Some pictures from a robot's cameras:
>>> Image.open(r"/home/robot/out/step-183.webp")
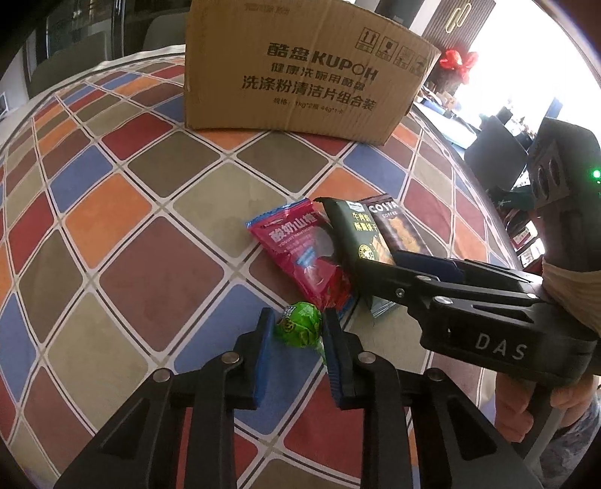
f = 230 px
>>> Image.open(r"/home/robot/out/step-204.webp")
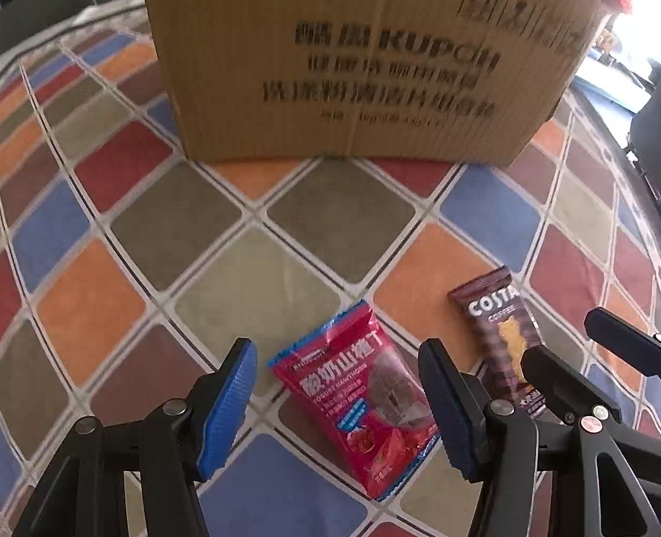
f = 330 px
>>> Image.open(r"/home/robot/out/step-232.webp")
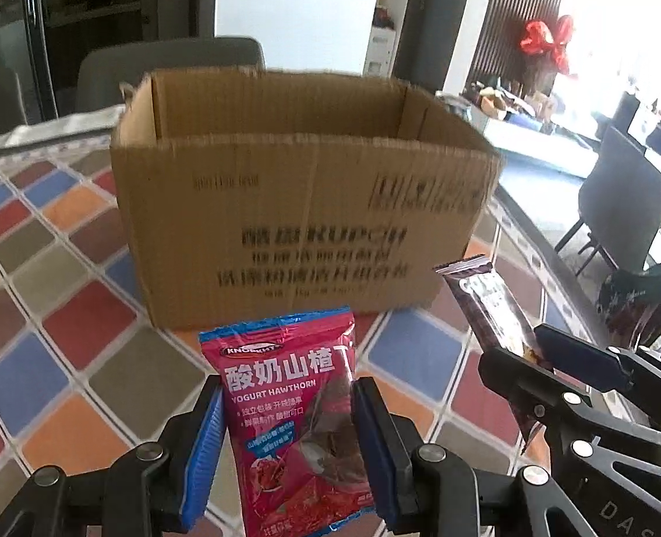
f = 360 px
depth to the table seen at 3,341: 19.6 cm
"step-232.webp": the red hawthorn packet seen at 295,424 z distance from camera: 10.7 cm
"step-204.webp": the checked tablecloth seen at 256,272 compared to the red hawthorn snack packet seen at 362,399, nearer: the red hawthorn snack packet
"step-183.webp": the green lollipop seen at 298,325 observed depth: 10.9 cm
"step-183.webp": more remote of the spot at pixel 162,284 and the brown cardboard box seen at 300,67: the brown cardboard box seen at 300,67
